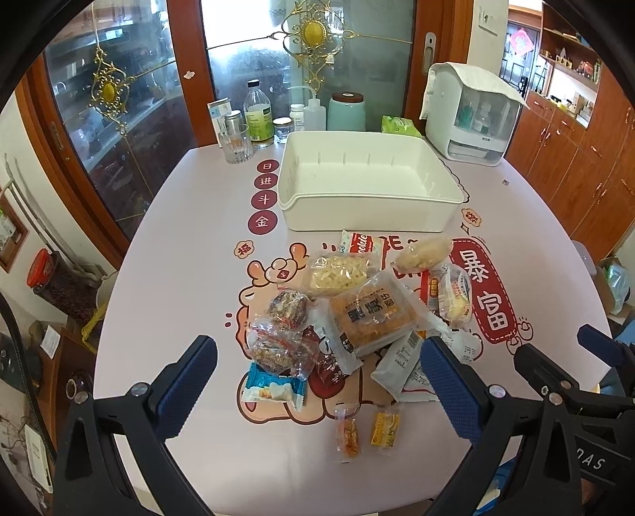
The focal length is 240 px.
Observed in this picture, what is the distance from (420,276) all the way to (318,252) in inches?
6.65

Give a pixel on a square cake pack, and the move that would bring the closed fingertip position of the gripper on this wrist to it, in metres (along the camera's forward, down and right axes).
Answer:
(368, 313), offset (0.140, 0.016, 0.061)

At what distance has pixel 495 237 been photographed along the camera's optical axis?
414 millimetres

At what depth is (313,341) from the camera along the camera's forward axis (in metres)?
0.29

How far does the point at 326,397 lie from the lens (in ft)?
0.88

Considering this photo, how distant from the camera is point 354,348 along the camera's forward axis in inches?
10.11

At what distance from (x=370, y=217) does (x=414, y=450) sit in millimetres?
349

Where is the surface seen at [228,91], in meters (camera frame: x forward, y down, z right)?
(0.550, -0.526, -0.260)

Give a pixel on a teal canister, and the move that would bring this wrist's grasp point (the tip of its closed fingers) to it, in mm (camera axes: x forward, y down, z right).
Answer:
(345,111), offset (419, -455, 79)

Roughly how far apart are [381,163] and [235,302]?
45.7 cm

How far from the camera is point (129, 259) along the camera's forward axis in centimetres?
39.8

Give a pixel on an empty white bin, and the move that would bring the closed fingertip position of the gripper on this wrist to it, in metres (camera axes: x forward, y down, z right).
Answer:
(368, 214), offset (0.249, -0.122, 0.085)

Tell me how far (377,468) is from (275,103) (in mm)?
856

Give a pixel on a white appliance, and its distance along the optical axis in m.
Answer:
[472,115], 0.471 m

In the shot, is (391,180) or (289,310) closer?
(289,310)

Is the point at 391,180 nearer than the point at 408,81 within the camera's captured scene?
Yes

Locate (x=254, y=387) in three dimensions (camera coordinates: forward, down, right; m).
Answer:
(0.257, 0.140, -0.072)

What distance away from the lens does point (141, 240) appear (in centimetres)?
42.9

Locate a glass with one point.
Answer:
(237,146)

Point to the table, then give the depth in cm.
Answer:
[178, 246], 41.2 cm

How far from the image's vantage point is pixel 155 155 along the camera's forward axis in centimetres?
142.3

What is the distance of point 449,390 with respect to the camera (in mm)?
76
